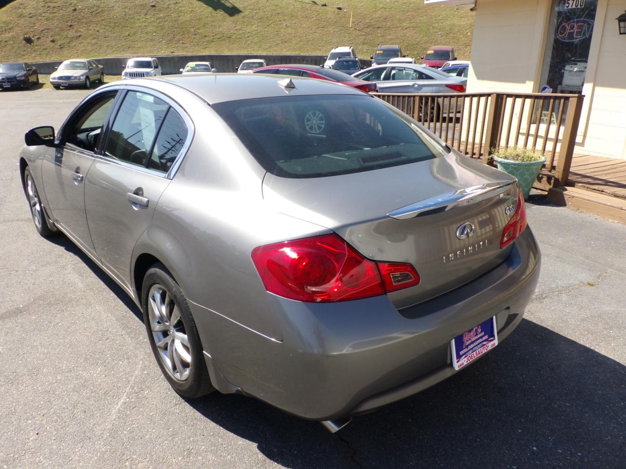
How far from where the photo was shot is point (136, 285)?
121 inches

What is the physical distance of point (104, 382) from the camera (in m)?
3.00

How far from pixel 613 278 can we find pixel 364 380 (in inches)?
127

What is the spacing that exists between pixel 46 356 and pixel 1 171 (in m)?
6.52

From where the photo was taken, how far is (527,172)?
622cm

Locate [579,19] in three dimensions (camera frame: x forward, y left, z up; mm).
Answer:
(8562, -4433, 3586)

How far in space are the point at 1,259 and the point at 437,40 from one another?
4667cm

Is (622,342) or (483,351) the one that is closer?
(483,351)

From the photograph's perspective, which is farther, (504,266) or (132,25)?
(132,25)

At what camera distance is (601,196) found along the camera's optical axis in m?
6.01

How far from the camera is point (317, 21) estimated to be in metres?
49.0

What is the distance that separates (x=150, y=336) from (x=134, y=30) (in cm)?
4650

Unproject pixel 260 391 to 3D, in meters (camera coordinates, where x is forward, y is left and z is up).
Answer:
(2.24, 0.23, -0.69)

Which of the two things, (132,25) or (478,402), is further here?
(132,25)

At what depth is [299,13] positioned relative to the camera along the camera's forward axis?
50438 millimetres

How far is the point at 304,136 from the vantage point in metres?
2.77

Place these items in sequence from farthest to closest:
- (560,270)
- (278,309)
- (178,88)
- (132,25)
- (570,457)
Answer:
1. (132,25)
2. (560,270)
3. (178,88)
4. (570,457)
5. (278,309)

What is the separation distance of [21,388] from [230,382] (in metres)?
1.43

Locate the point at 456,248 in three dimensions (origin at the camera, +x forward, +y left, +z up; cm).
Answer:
(234, -65, -6)

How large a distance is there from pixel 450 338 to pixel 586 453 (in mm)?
913

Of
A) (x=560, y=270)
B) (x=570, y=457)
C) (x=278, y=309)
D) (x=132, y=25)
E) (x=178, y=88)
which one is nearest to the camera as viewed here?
(x=278, y=309)

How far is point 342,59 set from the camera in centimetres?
2364

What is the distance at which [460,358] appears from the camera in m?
2.34
